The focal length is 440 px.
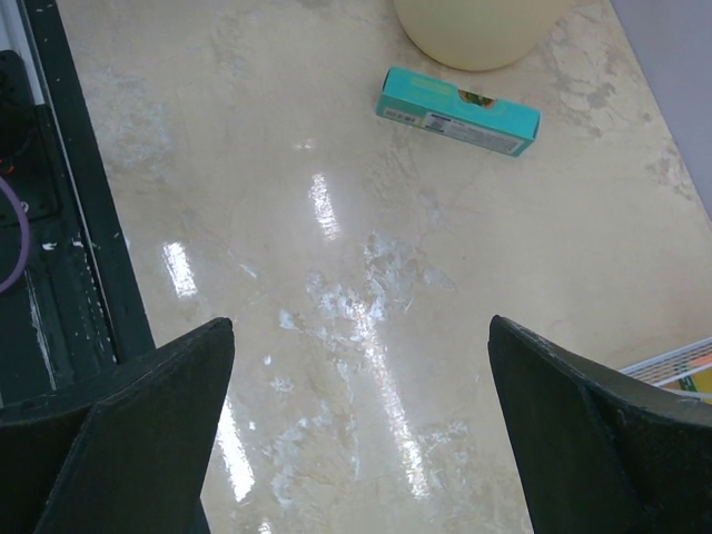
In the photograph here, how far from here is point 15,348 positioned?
1.466ft

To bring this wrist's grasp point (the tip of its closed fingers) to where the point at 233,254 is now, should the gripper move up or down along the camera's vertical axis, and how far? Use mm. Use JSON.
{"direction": "up", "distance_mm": 40}

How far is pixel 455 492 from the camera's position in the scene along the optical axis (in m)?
0.481

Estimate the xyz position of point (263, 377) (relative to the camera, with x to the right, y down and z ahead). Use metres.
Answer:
(-0.111, 0.113, 0.477)

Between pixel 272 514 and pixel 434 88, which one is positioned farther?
pixel 434 88

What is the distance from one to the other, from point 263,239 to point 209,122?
15.6 centimetres

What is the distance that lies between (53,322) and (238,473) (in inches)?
9.92

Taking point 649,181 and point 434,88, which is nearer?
point 434,88

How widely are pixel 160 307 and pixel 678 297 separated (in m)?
0.626

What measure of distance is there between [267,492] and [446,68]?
54.7cm

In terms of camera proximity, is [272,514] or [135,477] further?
[272,514]

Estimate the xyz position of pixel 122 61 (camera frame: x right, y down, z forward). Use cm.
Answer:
(-28.8, -25.3, 51.5)

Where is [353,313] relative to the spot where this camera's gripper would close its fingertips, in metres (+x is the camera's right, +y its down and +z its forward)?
(-0.012, 0.027, 0.350)

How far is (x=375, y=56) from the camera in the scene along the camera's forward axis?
21.82 inches

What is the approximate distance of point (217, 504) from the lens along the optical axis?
0.452 meters

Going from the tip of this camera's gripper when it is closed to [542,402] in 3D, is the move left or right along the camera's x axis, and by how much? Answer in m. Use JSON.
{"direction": "right", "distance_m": 0.044}

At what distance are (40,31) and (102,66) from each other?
0.272ft

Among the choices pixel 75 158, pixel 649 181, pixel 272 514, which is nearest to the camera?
pixel 272 514

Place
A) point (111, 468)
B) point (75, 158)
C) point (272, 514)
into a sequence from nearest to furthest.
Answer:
point (111, 468) → point (272, 514) → point (75, 158)

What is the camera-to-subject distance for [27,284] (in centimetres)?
45.7

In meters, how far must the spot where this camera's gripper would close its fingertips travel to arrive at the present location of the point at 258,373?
0.359

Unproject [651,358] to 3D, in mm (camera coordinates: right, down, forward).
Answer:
(350, 104, 530)

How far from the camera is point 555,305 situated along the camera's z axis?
20.83 inches

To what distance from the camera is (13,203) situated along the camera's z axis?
458 mm

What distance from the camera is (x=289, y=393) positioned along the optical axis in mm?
477

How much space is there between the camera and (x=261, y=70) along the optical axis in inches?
21.01

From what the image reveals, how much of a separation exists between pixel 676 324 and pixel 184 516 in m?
0.617
